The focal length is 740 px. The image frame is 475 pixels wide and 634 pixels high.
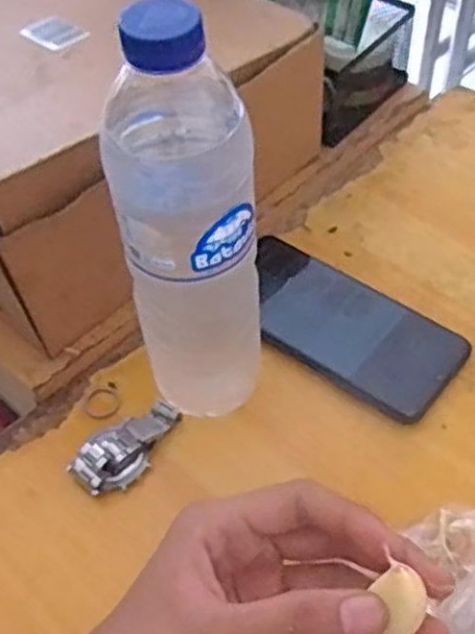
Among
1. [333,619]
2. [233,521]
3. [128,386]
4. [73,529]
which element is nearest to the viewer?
[333,619]

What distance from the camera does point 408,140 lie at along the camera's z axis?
1.937ft

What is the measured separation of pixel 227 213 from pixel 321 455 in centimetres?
16.9

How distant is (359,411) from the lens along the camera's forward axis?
434 mm

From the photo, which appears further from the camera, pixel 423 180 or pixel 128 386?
pixel 423 180

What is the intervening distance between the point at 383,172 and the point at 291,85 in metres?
0.12

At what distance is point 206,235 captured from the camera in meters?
0.33

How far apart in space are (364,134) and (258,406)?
0.833 ft

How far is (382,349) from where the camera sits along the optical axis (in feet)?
1.47

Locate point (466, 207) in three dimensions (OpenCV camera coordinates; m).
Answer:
(0.166, -0.077, 0.542)

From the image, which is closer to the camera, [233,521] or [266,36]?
[233,521]

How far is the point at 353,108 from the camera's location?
0.59m

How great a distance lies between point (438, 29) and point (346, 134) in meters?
1.16

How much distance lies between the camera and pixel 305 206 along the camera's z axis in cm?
54.9

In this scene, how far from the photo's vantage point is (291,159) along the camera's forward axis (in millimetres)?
541

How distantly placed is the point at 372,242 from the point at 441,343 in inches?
4.07

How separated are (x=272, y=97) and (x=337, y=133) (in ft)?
0.33

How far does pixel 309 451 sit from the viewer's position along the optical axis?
1.400 feet

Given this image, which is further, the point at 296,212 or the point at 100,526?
the point at 296,212

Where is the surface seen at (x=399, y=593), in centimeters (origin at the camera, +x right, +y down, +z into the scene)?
(5.6, 9.6, 24.4)

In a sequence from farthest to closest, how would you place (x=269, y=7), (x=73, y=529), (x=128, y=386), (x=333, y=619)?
(x=269, y=7) > (x=128, y=386) > (x=73, y=529) > (x=333, y=619)

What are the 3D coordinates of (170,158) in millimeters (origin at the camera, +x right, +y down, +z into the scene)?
(-27, -62, 307)

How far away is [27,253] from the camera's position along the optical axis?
1.322ft
